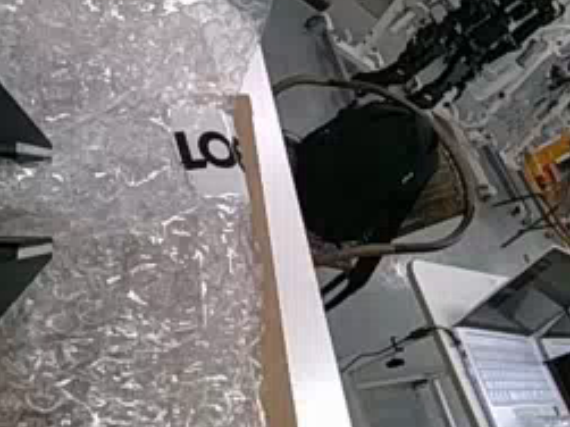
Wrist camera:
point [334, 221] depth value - 1286 millimeters.
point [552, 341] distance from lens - 1194 millimeters.
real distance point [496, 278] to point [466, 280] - 176 millimeters.
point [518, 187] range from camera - 4993 millimeters.
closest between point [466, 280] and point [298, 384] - Point [298, 384].
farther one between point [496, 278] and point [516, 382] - Point [496, 278].
